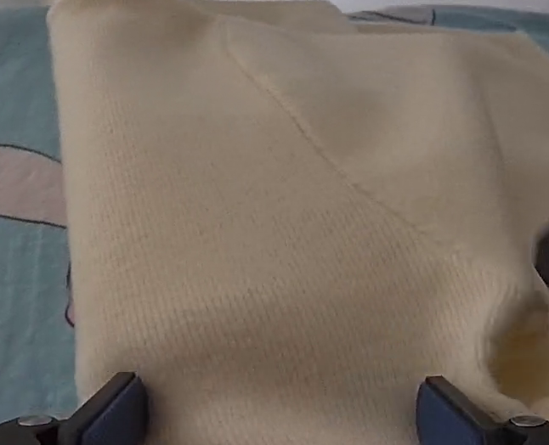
[request] From the camera's point of view, which is nearer: point (516, 113) or point (49, 363)?
[reply] Point (49, 363)
[request] Tell me the distance from the viewpoint to point (455, 352). A rough figure will do. Spell it out.
[reply] Five inches
[request] distance from camera to point (294, 50)? A rough figure will do. Spell it out.
[reply] Nine inches
[request] Estimate, in the real 3D scene, the distance from point (455, 352) to point (249, 85). A rough figure will do. Spell it out.
[reply] Four inches
[request] Which is the far one, point (249, 85) or point (86, 431)?
[reply] Point (249, 85)
[request] What's the distance from my viewpoint to point (419, 231)? A rough figure will do. Spell it out.
[reply] Six inches
[request] Measure how far point (294, 50) and point (516, 113) are from each other. A rough figure will do. Spell it out.
[reply] Six inches
